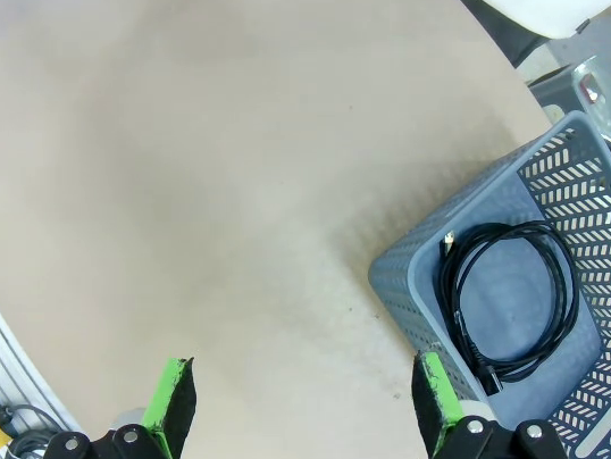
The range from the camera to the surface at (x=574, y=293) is 37.5 cm.
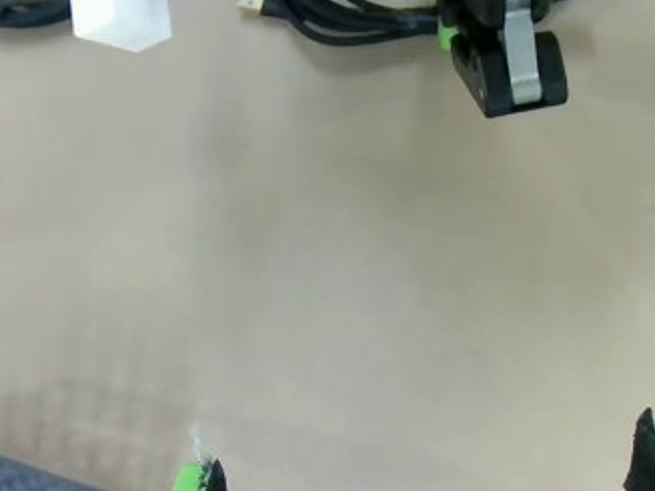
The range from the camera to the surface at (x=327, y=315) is 32.1 cm.
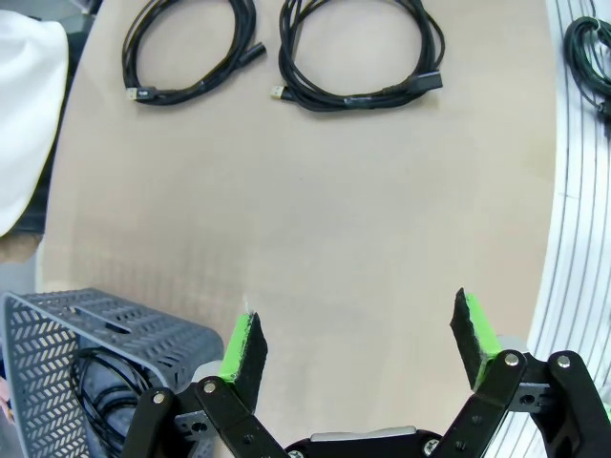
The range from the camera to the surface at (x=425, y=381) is 30.7 cm.
